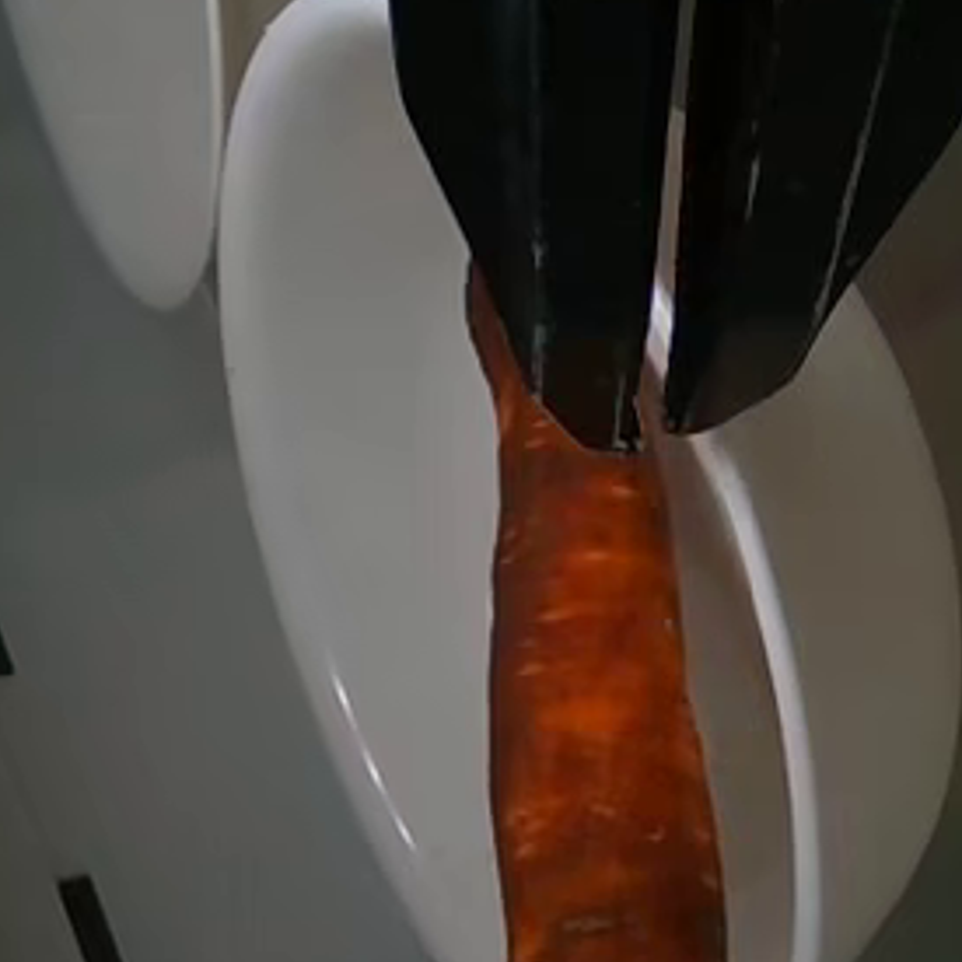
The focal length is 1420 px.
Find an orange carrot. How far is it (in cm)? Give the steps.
Location: (599, 778)
Opposite edges: (491, 732), (693, 721)
Span in the image = sqrt((693 - 491)^2 + (732 - 721)^2) = 202 px
True span: about 2.0 cm
Depth = focal length * true span / span in the image = 1420 * 2.0 / 202 = 14.1 cm
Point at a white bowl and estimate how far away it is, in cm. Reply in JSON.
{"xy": [323, 425], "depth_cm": 24.9}
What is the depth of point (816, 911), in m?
0.15
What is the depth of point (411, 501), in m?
0.25
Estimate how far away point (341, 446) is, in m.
0.25
